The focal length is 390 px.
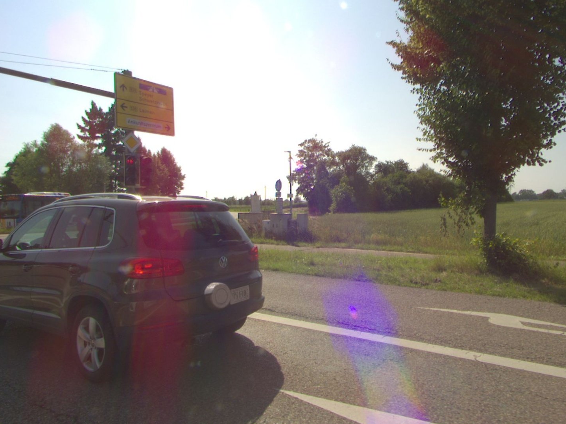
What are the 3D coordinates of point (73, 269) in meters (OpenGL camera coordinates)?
(-1.94, -0.52, -3.81)

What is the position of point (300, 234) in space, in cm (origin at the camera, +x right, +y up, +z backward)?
(87, -104, -1841)

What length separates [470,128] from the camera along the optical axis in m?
8.34

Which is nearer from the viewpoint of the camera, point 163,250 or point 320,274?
point 163,250

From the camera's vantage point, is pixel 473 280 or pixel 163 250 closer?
pixel 163 250

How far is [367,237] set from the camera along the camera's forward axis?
17.6 metres

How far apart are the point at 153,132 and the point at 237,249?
13687 mm

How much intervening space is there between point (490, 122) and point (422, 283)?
146 inches

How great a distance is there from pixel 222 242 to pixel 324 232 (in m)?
14.2

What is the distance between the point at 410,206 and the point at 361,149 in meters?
15.5

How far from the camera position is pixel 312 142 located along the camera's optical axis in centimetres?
7303

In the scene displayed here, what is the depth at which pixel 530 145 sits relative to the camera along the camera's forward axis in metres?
8.10

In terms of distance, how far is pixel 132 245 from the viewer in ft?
11.5

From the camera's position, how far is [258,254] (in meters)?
4.59

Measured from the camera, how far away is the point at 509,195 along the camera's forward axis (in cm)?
844

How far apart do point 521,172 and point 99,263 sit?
868 cm

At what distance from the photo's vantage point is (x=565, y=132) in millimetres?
7884

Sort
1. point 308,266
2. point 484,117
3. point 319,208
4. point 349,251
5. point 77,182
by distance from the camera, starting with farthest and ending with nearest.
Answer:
point 319,208, point 77,182, point 349,251, point 308,266, point 484,117

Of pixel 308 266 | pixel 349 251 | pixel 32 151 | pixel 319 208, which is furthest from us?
pixel 319 208

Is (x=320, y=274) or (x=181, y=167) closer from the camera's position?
(x=320, y=274)

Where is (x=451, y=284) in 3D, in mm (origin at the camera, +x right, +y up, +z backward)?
(3539, -1472, -7811)

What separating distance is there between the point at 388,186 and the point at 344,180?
9.87 metres

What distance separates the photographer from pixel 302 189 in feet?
229
